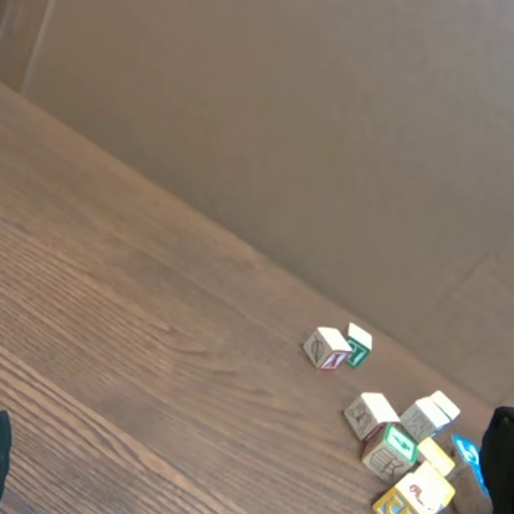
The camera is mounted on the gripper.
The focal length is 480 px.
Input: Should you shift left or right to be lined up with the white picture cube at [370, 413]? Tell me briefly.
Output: From what I can see, right.
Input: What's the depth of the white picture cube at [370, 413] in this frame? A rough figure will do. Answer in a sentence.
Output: That's 411 mm.
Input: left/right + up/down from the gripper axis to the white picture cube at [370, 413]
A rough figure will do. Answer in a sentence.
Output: It's 124 mm to the right and 224 mm down.
